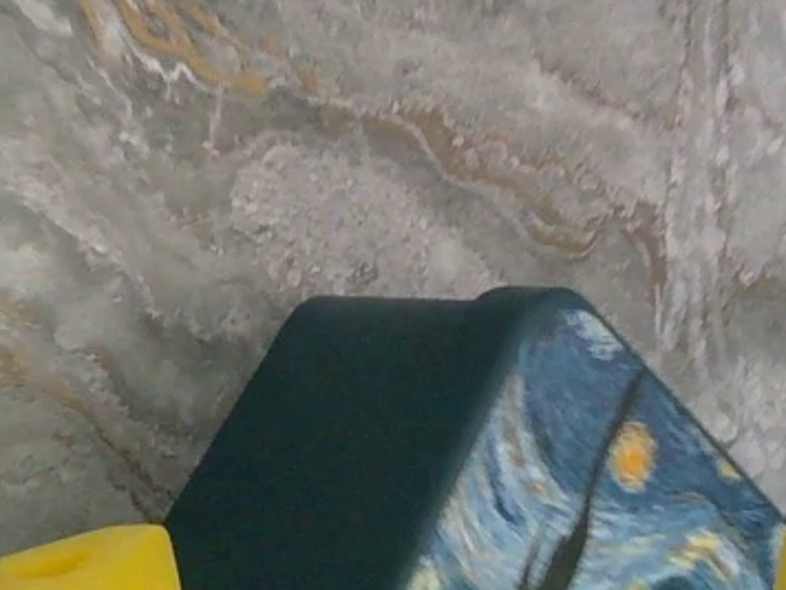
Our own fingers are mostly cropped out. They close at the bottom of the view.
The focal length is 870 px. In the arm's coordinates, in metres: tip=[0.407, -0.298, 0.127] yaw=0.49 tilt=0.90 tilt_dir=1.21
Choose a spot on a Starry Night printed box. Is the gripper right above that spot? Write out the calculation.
Starry Night printed box: at (356, 522)
Spot straight below the gripper: (104, 465)
Gap right in the image: about 0.017 m
Gap up in the image: about -0.004 m
Image right, in the arm's axes = (cos(yaw), sin(yaw)) = (cos(0.49), sin(0.49)) = (0.882, 0.471)
Image up, in the arm's axes = (-sin(yaw), cos(yaw)) = (-0.471, 0.882)
Move = gap right * image right + gap up * image up = 0.017 * (0.882, 0.471) + (-0.004) * (-0.471, 0.882) = (0.017, 0.004) m
Target = tip + move = (0.407, -0.298) + (0.017, 0.004) = (0.424, -0.294) m
Length of the move = sqrt(0.017^2 + 0.004^2) = 0.017 m
Lined up (within 0.02 m)? 0.017 < 0.02, so yes
